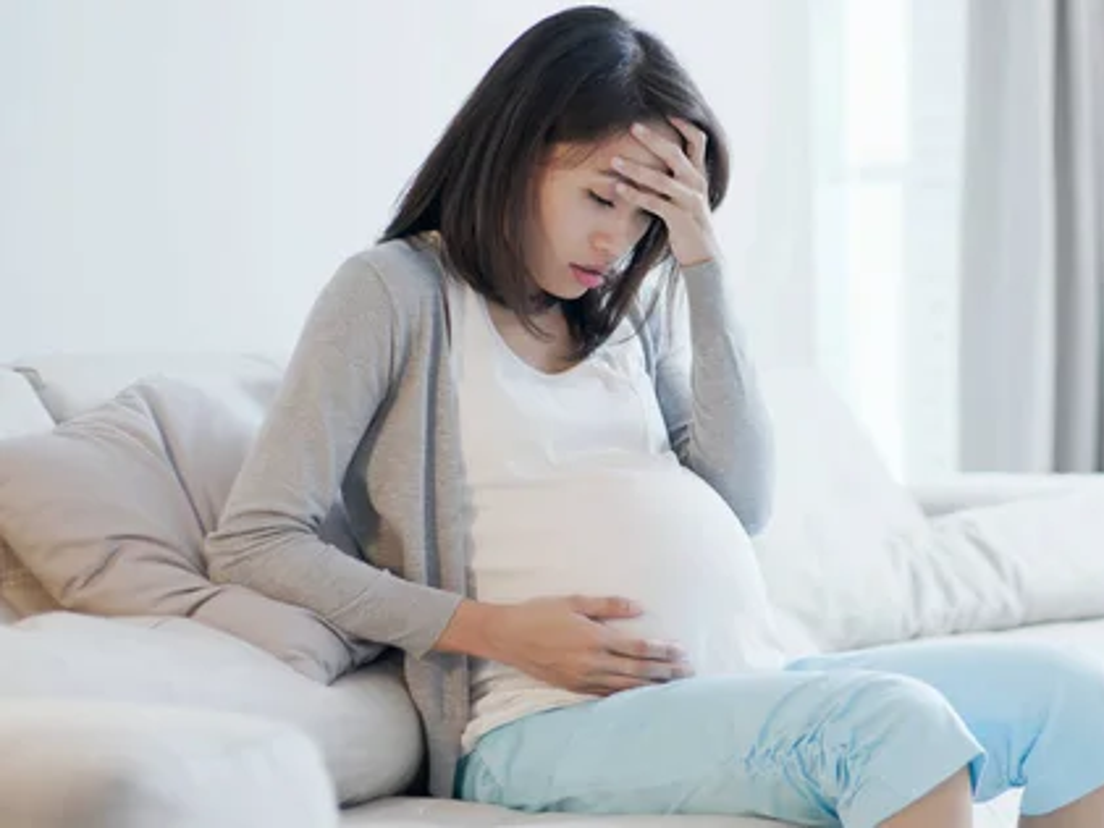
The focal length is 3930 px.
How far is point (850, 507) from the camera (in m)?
4.514
